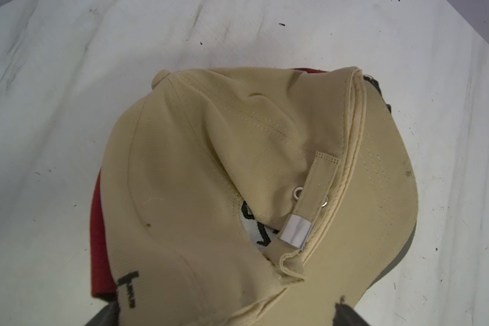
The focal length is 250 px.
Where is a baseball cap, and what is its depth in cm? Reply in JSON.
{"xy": [207, 188], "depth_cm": 16.4}
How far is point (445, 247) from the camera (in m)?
0.27
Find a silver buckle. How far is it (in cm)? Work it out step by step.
Position in the image: (294, 232)
Edges: (288, 244), (303, 217)
Size in pixels = √((303 - 288)² + (244 - 217)²) = 31 px
Physical size ≈ 2.0 cm
Depth = focal length · physical size / size in pixels = 250 · 2.0 / 31 = 16.1 cm
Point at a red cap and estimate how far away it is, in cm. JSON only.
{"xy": [98, 235], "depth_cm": 9.9}
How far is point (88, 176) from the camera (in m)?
0.22
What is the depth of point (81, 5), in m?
0.26
